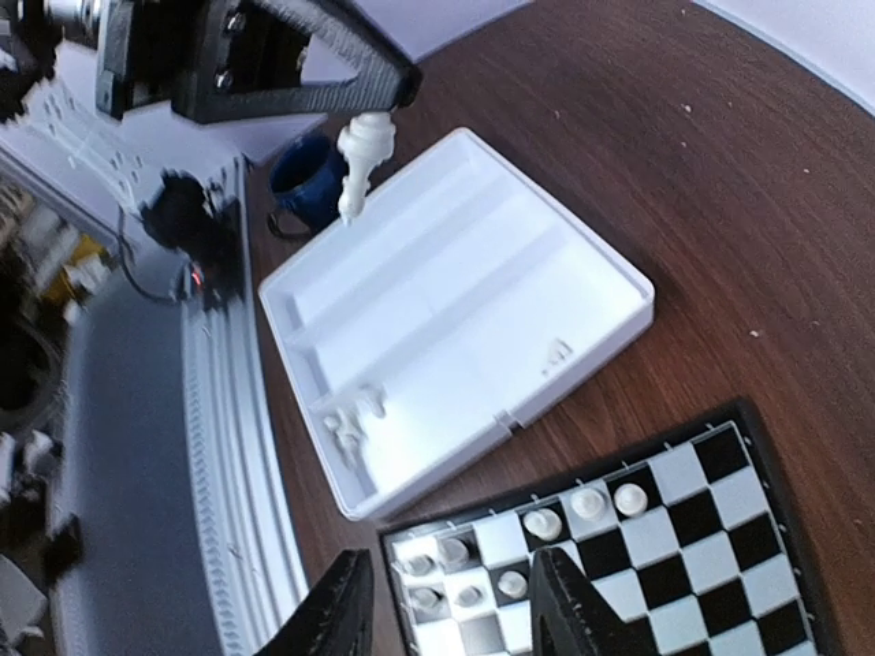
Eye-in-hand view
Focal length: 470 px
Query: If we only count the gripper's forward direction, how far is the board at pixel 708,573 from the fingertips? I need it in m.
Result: About 0.084 meters, forward only.
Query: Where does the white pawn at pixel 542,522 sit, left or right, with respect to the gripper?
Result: I'd say right.
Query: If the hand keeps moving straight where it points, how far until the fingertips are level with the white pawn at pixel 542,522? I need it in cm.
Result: Around 14.2 centimeters forward.
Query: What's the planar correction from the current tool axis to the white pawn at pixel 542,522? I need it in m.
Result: It's 0.061 meters to the right and 0.143 meters down in the gripper's frame.
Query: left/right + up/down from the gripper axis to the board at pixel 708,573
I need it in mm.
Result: To line the gripper up with the board at pixel 708,573 in its own frame, it should move 161 millimeters to the right and 145 millimeters down.
